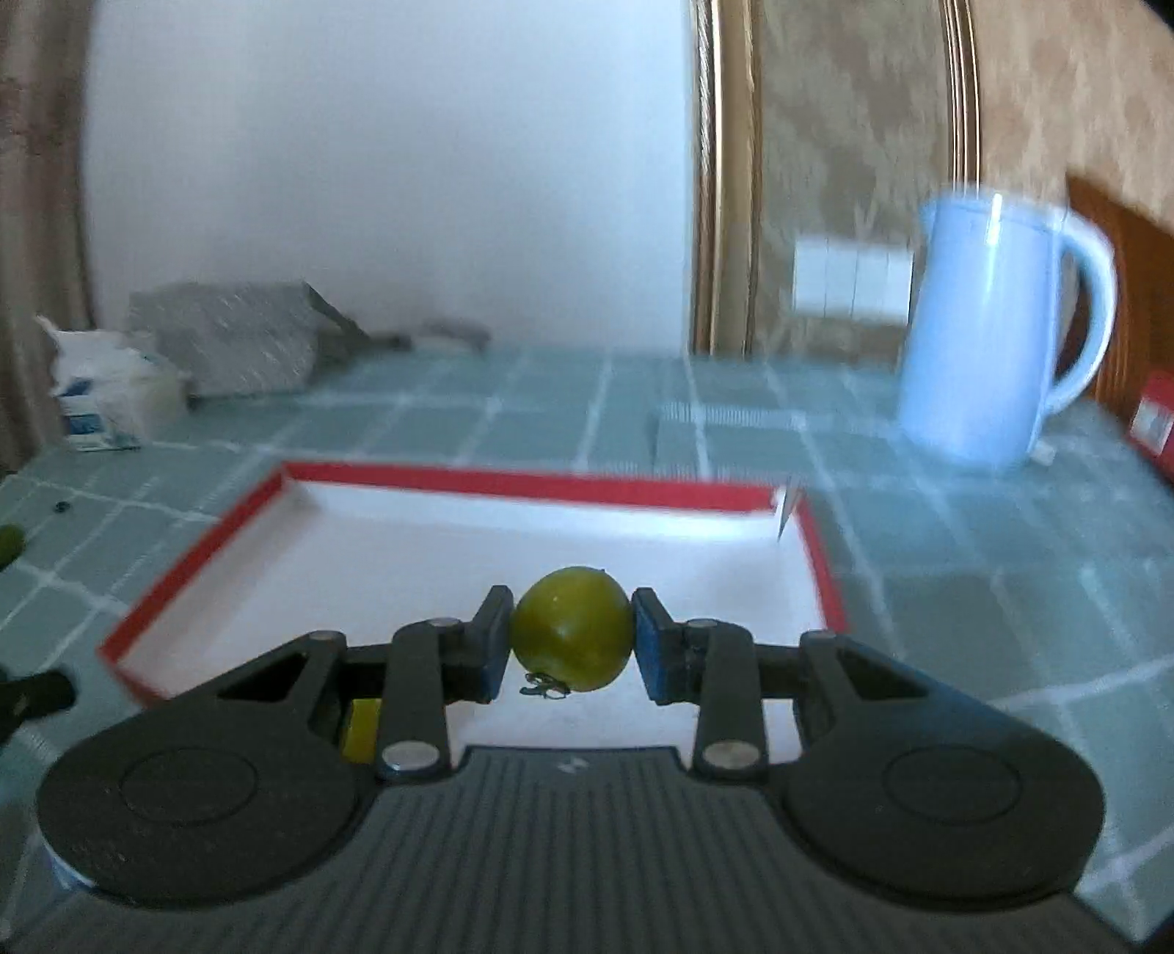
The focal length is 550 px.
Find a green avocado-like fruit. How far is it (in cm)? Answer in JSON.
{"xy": [572, 630], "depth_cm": 12.2}
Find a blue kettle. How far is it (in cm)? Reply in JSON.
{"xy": [976, 398], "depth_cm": 36.5}
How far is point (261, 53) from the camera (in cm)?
60.0
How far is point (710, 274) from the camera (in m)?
0.63
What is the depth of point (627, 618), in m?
0.13
